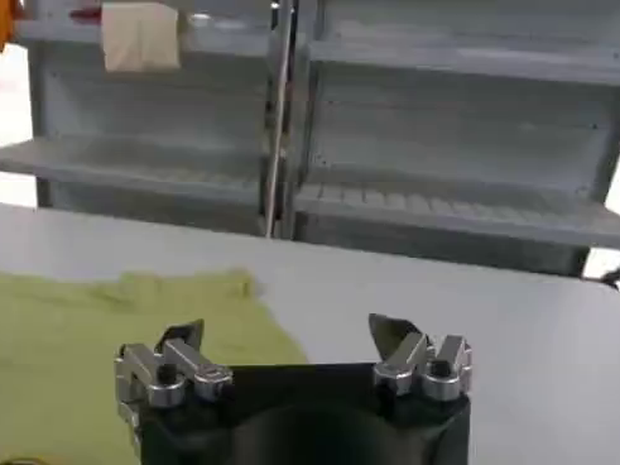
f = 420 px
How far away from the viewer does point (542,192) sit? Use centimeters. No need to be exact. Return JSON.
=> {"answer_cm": 137}
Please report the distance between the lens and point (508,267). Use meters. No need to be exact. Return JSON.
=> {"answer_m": 1.46}
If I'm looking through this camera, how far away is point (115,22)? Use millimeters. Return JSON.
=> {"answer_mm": 984}
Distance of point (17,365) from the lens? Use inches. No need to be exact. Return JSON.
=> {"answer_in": 13}
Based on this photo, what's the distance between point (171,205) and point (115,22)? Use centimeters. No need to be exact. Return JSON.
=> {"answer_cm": 65}
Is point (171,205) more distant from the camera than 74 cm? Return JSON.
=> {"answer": true}
